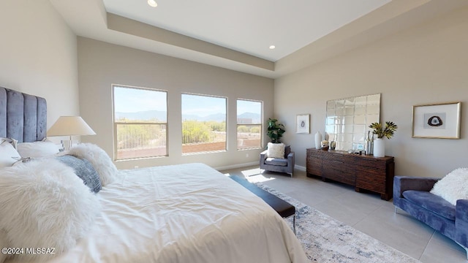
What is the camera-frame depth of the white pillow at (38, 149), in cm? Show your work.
Edges: (17, 151), (60, 147)
Actual size parallel to the image plane: about 39.8 cm
Size in pixels = sqrt((60 - 17)^2 + (151 - 147)^2) = 43 px
Focal length: about 160 px
Depth = focal length * actual size / size in pixels = 160 * 39.8 / 43 = 148.1 cm
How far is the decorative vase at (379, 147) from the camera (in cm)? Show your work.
Edges: (379, 138), (379, 157)
Actual size parallel to the image plane: about 36.4 cm
Size in pixels = 157 - 138 = 19 px
Depth = focal length * actual size / size in pixels = 160 * 36.4 / 19 = 306.5 cm
